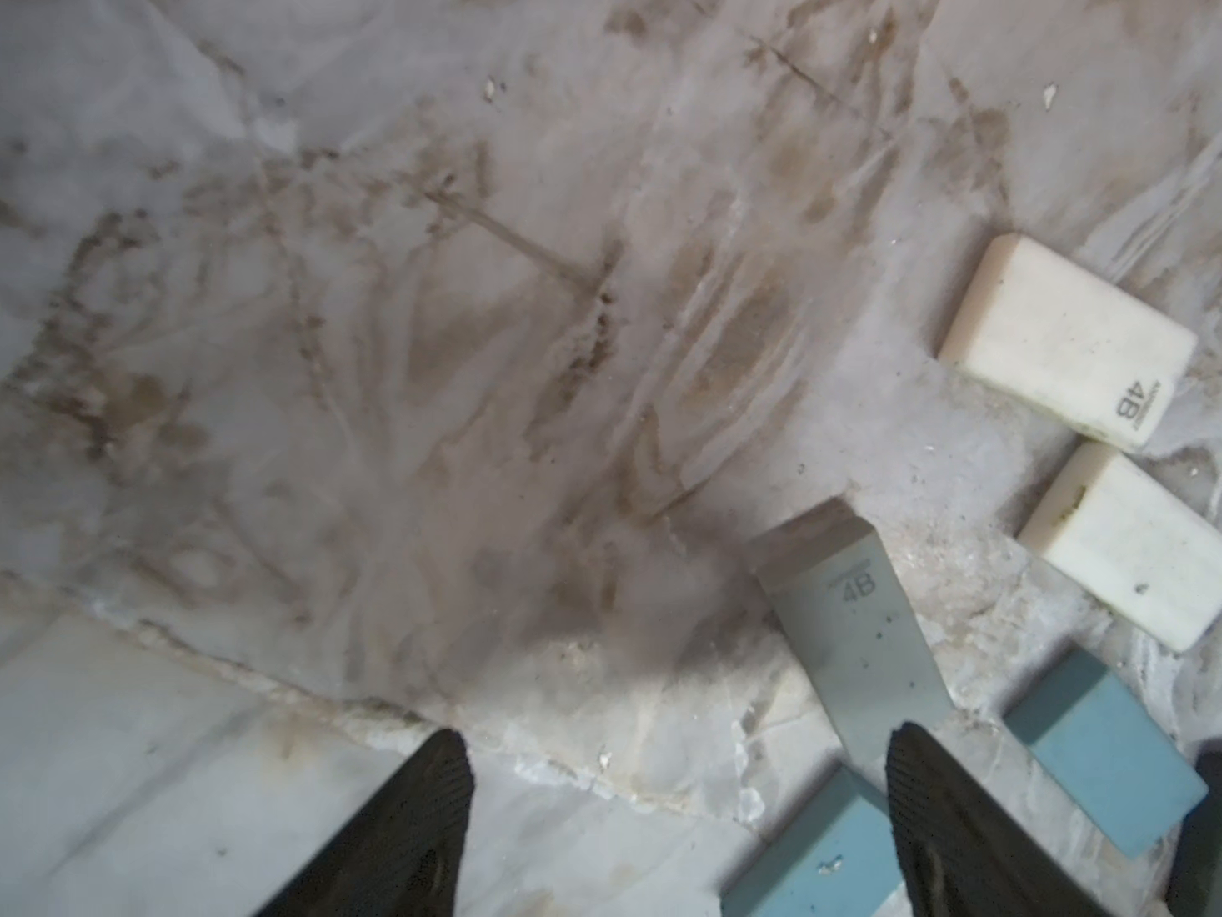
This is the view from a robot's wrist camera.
Operator: How long is the white eraser at (1052,335)?
Robot: 0.045 metres.
Operator: What distance is the white eraser at (1052,335) from the camera at?
Robot: 0.104 metres.
